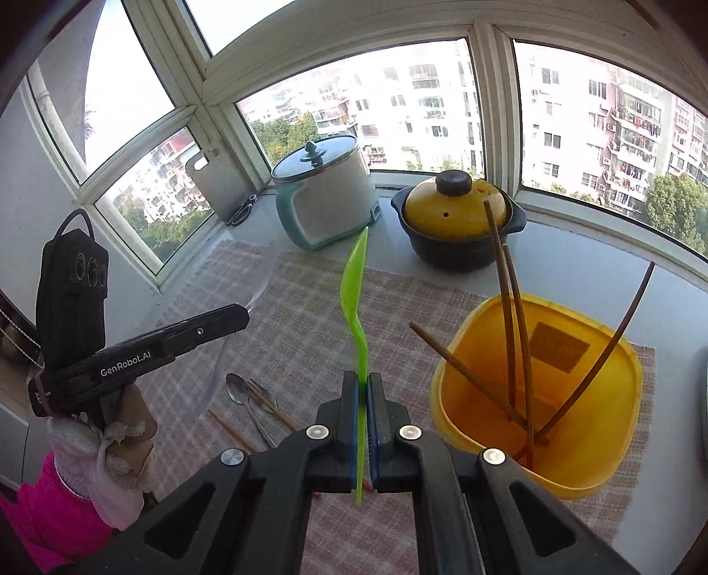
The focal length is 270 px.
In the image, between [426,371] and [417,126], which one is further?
[417,126]

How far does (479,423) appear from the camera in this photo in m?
0.245

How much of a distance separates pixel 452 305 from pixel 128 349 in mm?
339

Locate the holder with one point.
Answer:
(589, 451)

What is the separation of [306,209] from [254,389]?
288 mm

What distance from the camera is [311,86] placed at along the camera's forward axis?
0.440 metres

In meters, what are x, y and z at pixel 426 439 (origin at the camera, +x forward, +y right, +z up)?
(0.075, 0.022, -0.041)

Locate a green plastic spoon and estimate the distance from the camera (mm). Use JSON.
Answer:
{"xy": [355, 283], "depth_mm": 133}

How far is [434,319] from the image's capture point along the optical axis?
337mm

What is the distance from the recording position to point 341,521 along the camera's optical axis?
0.223 meters

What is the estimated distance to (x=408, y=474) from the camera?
0.066 metres

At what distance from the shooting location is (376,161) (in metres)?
0.554

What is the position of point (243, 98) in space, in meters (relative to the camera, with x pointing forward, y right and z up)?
(0.516, -0.300, 0.556)

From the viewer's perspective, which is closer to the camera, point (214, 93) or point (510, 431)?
point (510, 431)

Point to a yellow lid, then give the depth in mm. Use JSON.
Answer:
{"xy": [456, 226], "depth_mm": 305}

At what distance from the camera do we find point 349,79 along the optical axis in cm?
39.2

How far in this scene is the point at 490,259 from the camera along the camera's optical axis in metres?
0.337

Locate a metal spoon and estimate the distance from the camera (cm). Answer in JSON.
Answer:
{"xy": [239, 392], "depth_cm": 35.9}

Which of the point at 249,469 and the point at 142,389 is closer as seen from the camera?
the point at 249,469

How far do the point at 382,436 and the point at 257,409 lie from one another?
31.0 centimetres

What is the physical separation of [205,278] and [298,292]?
0.991ft
